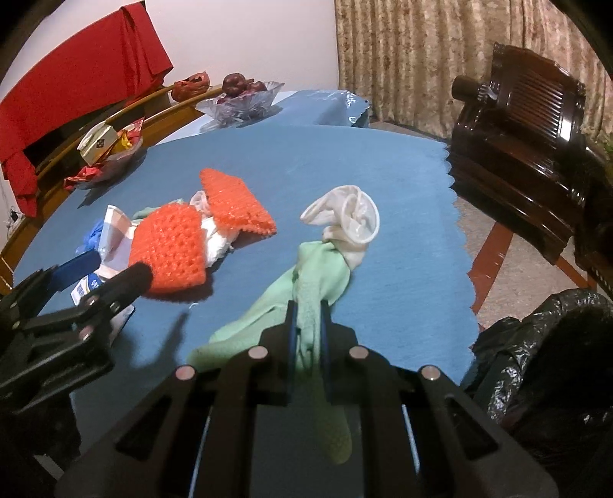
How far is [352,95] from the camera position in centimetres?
78.7

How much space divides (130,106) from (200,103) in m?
0.674

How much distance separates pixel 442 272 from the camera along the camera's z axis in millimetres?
188

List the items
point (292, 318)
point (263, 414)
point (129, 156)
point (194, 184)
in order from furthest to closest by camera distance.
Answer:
point (129, 156)
point (194, 184)
point (263, 414)
point (292, 318)

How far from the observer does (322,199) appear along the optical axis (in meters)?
0.150

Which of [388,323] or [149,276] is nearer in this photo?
[149,276]

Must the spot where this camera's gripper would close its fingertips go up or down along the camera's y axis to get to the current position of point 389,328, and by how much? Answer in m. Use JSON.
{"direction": "down", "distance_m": 0.021}

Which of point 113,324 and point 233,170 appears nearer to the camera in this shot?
point 113,324

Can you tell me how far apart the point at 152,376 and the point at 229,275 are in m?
0.120

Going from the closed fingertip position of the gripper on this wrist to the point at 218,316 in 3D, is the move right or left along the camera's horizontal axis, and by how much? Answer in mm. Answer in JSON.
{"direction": "left", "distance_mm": 76}

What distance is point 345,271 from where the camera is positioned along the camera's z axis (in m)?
0.136

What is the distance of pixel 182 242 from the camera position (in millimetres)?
166

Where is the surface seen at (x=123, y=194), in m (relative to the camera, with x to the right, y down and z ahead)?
(-0.412, -0.127, 0.396)

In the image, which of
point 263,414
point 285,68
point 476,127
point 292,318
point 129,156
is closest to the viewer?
point 292,318

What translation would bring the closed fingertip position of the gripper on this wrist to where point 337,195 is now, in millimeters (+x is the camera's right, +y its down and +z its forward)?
(17, -72, 14)

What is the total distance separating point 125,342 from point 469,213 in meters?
1.266

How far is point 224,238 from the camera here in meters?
0.213

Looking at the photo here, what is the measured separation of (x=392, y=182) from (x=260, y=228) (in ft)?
0.583

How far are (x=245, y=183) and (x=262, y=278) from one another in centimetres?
17.4

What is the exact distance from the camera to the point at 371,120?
1934mm

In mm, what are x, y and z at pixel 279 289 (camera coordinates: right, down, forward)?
(-17, 23, 141)

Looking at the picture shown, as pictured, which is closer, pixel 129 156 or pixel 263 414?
pixel 263 414

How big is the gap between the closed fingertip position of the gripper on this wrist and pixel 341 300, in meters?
0.059

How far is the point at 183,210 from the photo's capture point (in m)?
0.169

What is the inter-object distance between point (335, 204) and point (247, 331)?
0.092 metres

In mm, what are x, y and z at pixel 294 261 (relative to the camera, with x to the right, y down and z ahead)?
(-12, 9, 213)

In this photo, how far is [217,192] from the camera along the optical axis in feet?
0.750
